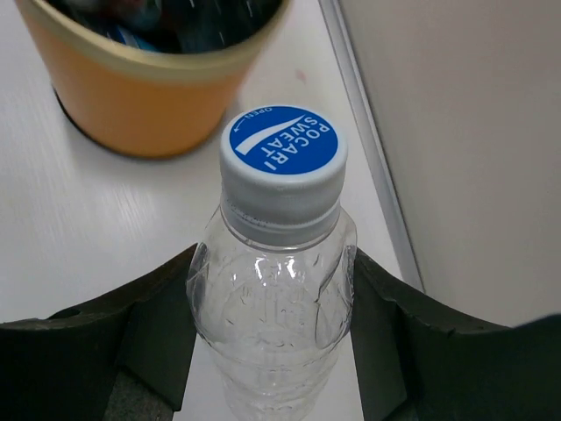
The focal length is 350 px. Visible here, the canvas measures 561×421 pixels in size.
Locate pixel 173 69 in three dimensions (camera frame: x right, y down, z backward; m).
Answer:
(-0.090, -0.108, -0.267)

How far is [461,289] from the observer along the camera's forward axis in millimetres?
587

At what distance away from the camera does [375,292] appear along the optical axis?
9.4cm

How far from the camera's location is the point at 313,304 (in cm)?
11.6

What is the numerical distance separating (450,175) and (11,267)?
61.4cm

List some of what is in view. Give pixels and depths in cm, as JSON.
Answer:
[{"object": "blue cap", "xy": [285, 145], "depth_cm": 9.5}]

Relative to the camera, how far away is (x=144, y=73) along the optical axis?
0.27 metres

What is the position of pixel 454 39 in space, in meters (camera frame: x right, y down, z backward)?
(0.234, -0.238, -0.480)

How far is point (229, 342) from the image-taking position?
0.12 metres

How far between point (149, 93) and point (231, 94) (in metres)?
0.11

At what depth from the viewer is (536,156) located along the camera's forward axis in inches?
16.90

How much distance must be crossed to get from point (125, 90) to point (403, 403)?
321 millimetres

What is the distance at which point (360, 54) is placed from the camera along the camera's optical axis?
0.64m

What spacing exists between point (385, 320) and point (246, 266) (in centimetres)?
4.7

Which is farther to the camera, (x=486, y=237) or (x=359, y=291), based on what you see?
(x=486, y=237)

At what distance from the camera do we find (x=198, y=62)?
0.27 m

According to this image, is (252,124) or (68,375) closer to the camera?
(68,375)

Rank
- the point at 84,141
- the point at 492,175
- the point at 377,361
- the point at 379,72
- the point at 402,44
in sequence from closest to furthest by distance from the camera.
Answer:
the point at 377,361, the point at 84,141, the point at 492,175, the point at 402,44, the point at 379,72
